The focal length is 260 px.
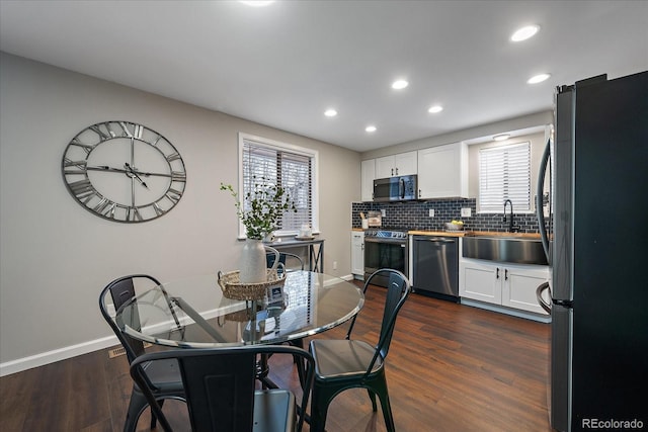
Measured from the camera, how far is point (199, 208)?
2.97 m

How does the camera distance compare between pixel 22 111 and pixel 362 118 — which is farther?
pixel 362 118

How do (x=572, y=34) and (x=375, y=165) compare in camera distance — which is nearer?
(x=572, y=34)

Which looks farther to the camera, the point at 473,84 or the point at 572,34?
the point at 473,84

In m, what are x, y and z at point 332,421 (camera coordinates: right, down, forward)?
(0.05, 1.21, 1.53)

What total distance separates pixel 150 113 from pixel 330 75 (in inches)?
73.0

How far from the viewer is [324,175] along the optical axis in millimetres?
4406

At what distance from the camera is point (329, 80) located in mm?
2395

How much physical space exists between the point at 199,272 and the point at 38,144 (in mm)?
1738

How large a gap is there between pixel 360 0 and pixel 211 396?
198 centimetres

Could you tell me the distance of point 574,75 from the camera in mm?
2289

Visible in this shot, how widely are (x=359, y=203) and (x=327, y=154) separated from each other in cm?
123

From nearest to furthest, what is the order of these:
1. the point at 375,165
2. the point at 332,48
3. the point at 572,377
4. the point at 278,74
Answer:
the point at 572,377, the point at 332,48, the point at 278,74, the point at 375,165

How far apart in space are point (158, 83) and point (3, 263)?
189 centimetres

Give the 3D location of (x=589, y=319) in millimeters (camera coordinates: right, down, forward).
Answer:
(1295, 503, 1269)

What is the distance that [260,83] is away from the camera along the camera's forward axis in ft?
8.02

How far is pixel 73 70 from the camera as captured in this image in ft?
7.29

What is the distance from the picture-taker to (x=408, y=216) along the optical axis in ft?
15.4

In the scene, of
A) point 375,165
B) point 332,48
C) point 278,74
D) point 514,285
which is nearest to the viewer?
point 332,48

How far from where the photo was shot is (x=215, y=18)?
1637 millimetres

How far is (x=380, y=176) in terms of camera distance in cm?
474

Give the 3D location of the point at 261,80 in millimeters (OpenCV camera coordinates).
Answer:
(-572, -1247, 2393)

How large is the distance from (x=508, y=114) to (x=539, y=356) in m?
2.67
